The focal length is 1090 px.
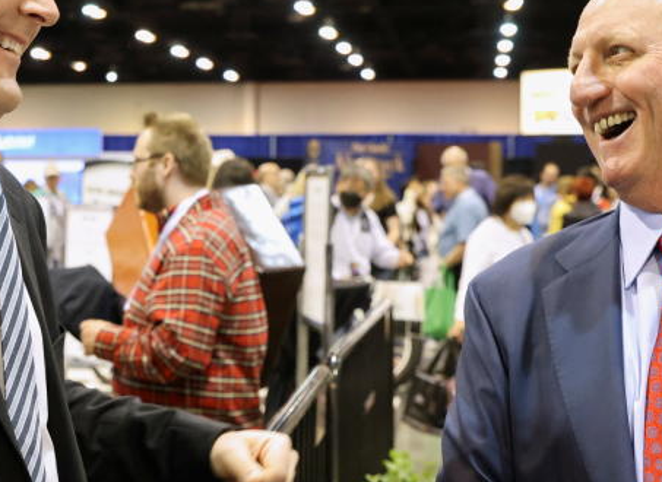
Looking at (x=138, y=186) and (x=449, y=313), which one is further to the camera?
(x=449, y=313)

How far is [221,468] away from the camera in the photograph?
168cm

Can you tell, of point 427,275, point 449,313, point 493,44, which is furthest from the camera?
point 493,44

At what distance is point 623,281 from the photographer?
1.71m

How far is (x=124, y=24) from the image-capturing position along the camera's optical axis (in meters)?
20.6

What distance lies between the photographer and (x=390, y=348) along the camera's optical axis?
6.09 m

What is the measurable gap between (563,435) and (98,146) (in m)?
10.3

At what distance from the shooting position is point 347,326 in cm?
727

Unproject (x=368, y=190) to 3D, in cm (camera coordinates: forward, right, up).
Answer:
(1059, 37, 49)

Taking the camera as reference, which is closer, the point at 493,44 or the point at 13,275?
the point at 13,275

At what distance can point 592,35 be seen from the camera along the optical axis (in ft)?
5.59

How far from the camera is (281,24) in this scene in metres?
22.1

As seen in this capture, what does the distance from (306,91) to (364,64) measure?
2151 mm

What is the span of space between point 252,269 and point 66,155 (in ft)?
17.3

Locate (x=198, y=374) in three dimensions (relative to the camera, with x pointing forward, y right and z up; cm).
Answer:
(377, -46, -47)

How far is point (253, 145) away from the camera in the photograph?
23.8m

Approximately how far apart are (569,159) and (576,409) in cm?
1607

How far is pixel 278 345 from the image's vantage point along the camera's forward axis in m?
4.34

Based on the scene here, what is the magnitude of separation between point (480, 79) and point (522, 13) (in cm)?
847

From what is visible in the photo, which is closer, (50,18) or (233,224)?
(50,18)

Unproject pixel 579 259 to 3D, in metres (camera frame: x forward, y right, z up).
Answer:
(1.74, 0.39, -0.03)

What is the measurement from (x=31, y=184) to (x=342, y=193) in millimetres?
2763

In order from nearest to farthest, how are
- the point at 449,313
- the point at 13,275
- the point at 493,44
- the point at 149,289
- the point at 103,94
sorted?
the point at 13,275 → the point at 149,289 → the point at 449,313 → the point at 493,44 → the point at 103,94
